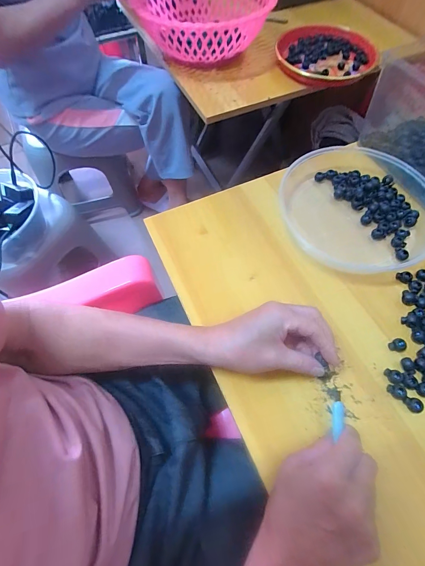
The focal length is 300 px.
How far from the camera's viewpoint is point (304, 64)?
676 millimetres

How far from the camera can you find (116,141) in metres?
0.808

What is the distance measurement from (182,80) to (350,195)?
47.4cm

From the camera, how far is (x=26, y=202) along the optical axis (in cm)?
64.8

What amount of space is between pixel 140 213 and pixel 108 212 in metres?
0.112

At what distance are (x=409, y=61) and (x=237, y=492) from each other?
1.010 meters

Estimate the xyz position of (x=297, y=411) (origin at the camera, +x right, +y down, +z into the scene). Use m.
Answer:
(0.097, 0.147, 0.341)

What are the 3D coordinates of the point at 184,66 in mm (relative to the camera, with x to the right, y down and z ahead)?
(-63, -496, 684)

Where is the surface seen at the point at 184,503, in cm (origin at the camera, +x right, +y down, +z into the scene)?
(-3.3, 25.7, 34.8)

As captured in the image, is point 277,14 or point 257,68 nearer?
point 257,68

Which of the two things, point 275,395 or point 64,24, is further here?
point 64,24

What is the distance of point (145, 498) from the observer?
347 millimetres

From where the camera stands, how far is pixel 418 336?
372 millimetres

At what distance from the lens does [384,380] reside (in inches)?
13.95

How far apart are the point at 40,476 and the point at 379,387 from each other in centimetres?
35.6

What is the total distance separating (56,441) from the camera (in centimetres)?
27.2

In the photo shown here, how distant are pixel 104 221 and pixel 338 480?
3.592 ft

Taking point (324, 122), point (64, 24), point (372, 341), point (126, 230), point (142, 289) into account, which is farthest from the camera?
point (126, 230)

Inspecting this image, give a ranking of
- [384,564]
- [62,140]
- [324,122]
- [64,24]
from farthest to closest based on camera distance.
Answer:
[324,122] > [62,140] > [64,24] > [384,564]

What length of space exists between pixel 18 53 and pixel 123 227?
60.3 cm

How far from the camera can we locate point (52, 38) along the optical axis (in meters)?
0.645

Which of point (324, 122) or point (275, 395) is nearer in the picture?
point (275, 395)

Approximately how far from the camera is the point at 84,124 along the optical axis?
74.5cm
